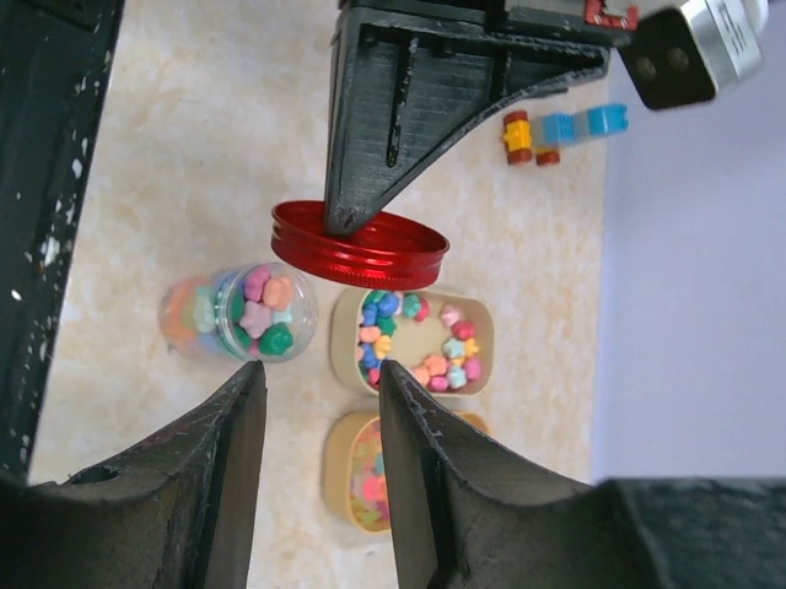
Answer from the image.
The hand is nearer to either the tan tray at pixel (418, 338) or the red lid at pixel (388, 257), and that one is the red lid.
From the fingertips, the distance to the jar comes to 19 cm.
